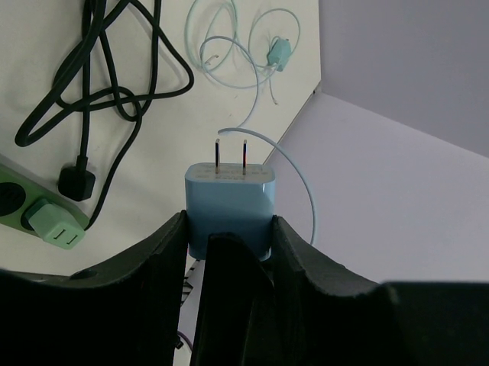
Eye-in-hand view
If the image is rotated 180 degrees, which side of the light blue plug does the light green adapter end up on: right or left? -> right
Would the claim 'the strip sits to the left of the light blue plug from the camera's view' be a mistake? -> no
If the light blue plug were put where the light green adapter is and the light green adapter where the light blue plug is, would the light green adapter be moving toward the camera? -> yes
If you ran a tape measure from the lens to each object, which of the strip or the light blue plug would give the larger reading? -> the strip
